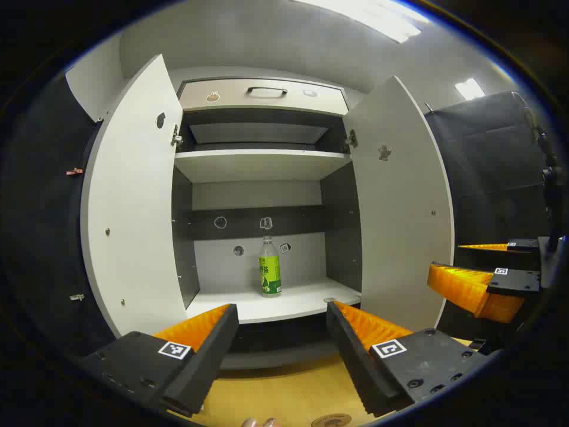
Prompt: what depth is the spot at (406, 174) at
Answer in a sentence.
Response: Measured from the camera, the spot at (406, 174) is 12 inches away.

Prompt: depth from camera for the spot at (235, 351)
Answer in a sentence.
Response: The camera sees the spot at (235, 351) at a depth of 18 inches.

Prompt: Which is closer: the spot at (411, 298), the spot at (258, 294)? Answer in a sentence.
Response: Comparing the spot at (411, 298) with the spot at (258, 294), the nearer to the camera is the spot at (411, 298).

Prompt: which one is more distant the spot at (147, 188) or the spot at (168, 128)
Answer in a sentence.
Response: Measured from the camera, the farther of the spot at (147, 188) and the spot at (168, 128) is the spot at (168, 128).

Prompt: Quick one: depth of the spot at (150, 264)? Answer in a sentence.
Response: Seen from the camera, the spot at (150, 264) lies at a depth of 10 inches.

Prompt: What is the direct line distance between the spot at (150, 264) and the spot at (235, 351)? Answer in a sentence.
Response: From the spot at (150, 264) to the spot at (235, 351) it is 18 inches.

Prompt: Measure the spot at (147, 188) to the spot at (258, 294), straight line. Reply in plain English.
Response: Straight-line distance, the spot at (147, 188) to the spot at (258, 294): 20 inches.

Prompt: distance the spot at (411, 298) and the spot at (168, 128)
Answer in a sentence.
Response: The segment joining the spot at (411, 298) and the spot at (168, 128) has a length of 26 inches.

